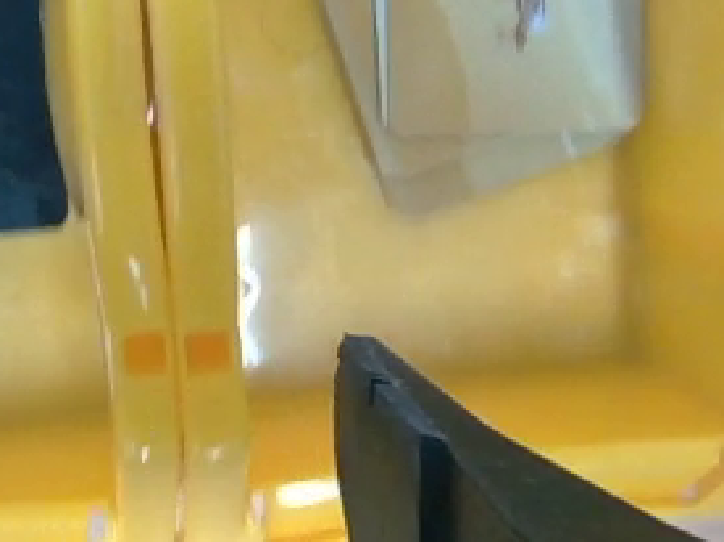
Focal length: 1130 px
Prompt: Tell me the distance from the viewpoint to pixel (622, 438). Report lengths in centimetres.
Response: around 23.9 centimetres

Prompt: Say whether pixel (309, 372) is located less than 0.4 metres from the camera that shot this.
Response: yes

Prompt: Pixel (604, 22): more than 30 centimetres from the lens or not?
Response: no

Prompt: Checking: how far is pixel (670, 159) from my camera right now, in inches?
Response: around 9.7 inches

